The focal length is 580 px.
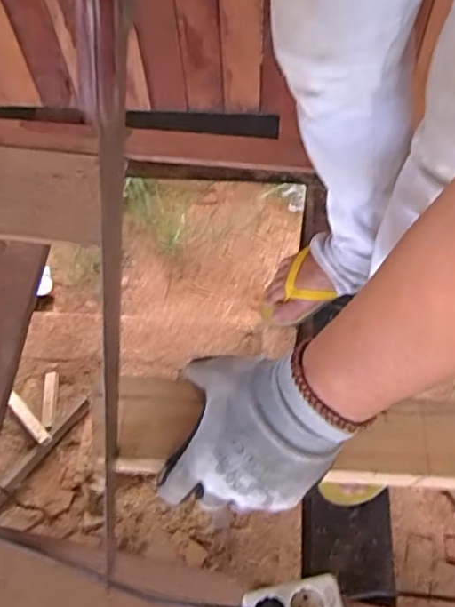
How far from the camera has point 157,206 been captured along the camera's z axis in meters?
1.967

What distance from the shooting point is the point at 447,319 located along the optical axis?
10.70 inches

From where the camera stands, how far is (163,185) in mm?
1987

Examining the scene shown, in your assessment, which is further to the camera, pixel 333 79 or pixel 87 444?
pixel 87 444

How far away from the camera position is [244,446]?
37.3cm

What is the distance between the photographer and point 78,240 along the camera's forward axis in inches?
37.54

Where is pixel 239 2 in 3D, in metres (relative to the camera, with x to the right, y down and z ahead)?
(0.019, -0.455, 0.861)

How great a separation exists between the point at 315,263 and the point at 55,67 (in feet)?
1.858

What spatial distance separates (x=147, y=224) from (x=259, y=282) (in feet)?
1.398

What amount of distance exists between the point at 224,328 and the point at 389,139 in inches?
48.30

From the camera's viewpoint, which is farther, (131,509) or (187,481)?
(131,509)

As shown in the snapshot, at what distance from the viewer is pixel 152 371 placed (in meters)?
1.750

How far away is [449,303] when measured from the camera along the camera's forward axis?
267 millimetres

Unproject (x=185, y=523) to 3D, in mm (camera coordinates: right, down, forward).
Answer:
(-110, 585, 1549)

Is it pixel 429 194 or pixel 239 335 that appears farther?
pixel 239 335

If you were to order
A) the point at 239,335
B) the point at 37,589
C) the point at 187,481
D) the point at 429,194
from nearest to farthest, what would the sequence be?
the point at 187,481 → the point at 429,194 → the point at 37,589 → the point at 239,335

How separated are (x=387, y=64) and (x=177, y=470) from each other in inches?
16.18

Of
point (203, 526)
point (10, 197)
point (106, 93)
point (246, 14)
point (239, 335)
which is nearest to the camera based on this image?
point (106, 93)

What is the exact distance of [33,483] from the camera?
158.9 cm

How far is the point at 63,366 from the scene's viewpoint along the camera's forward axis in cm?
174.8

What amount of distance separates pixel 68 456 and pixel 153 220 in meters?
0.800

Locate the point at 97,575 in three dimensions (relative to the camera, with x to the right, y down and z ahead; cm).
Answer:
(-15.4, 32.3, 69.7)

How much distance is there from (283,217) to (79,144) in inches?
42.37
